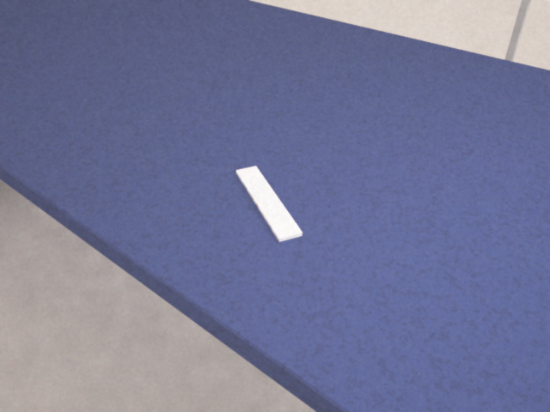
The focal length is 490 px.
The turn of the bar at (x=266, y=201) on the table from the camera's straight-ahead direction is 22 degrees.
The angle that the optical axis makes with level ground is 37 degrees.
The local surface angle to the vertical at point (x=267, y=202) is 90 degrees.
